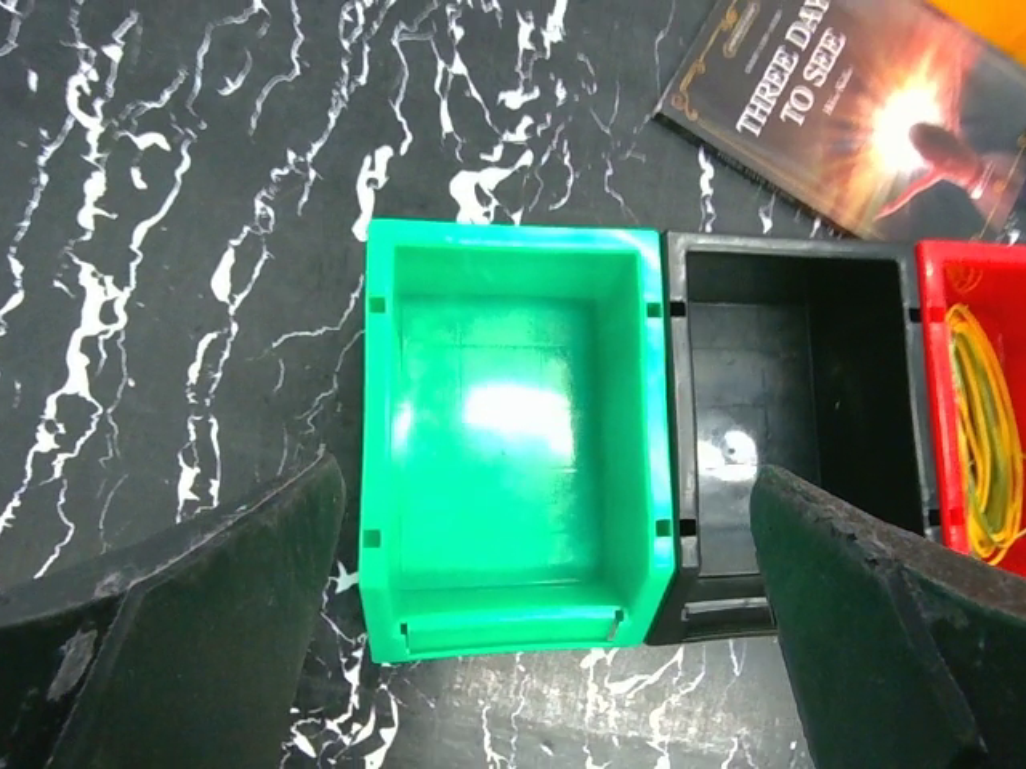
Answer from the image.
(1) Measuring sideways from the book, which edge of the frame, right or left, could a ruler reach only in the longest distance?
Solution: left
(2) Is a leftward sweep from the image centre the one that risks meeting the book?
Solution: no
